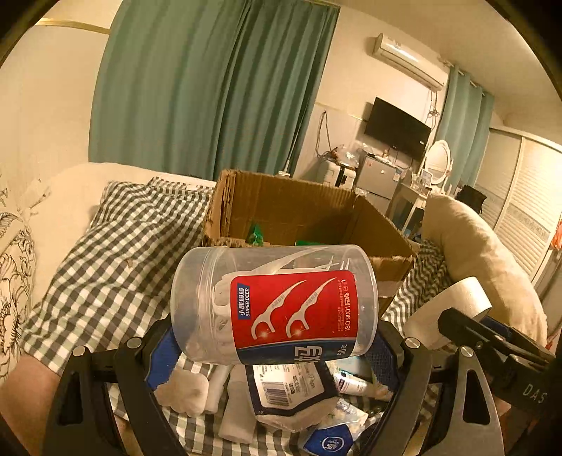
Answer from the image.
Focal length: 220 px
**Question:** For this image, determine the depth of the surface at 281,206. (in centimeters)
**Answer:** Estimated at 41.4 cm.

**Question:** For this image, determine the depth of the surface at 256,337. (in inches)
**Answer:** I'd say 3.2 in.

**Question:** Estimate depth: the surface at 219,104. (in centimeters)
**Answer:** It's about 182.3 cm away.

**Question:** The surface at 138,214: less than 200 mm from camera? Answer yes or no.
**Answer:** no

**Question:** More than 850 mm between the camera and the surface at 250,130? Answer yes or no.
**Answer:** yes

